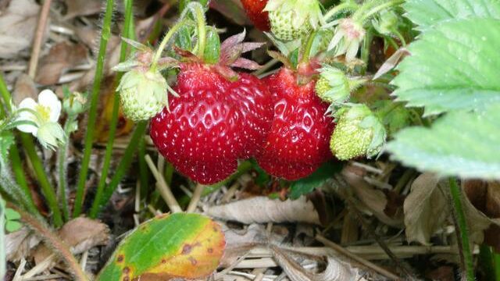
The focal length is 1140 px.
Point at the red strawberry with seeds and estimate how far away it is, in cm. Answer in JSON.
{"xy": [214, 116], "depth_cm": 31.8}
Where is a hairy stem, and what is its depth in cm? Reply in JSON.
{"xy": [64, 168], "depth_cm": 39.3}
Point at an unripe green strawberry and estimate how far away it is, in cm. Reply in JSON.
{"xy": [357, 133], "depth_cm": 31.6}
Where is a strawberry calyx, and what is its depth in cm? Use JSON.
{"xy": [227, 56], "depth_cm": 33.0}
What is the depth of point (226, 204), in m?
0.419
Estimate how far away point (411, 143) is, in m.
0.238
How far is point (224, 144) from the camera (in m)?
0.321
